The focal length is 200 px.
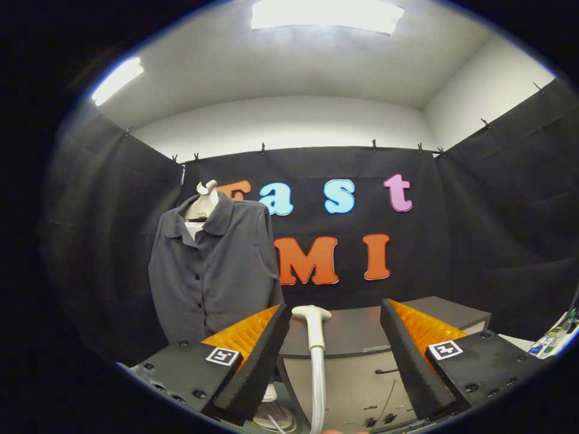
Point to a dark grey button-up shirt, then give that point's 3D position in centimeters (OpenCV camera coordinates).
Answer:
(213, 271), at (-21.9, 16.6, 50.3)

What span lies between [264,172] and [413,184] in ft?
3.52

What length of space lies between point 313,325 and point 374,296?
0.81 meters

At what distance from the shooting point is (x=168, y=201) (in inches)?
50.84

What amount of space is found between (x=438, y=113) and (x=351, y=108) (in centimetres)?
108.6

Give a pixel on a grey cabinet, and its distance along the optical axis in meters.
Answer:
[357,338], 0.385 meters

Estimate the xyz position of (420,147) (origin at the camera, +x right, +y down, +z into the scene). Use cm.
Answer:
(101.6, -67.6, 124.6)

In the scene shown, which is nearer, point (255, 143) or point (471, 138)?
point (471, 138)

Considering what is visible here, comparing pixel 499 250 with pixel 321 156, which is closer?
pixel 499 250

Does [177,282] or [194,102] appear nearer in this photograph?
[177,282]

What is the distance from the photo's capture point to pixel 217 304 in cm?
47.1

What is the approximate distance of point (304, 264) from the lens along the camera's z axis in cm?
117.8

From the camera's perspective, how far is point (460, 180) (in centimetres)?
99.2

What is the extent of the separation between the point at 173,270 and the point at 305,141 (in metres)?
1.83

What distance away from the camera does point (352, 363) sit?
311 mm

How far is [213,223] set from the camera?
1.767 feet

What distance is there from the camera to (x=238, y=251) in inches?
20.80

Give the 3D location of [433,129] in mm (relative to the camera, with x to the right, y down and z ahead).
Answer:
(1662, -1279, 1702)

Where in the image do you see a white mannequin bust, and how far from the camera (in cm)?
(202, 201), 62.3 cm

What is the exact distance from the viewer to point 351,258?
3.735ft
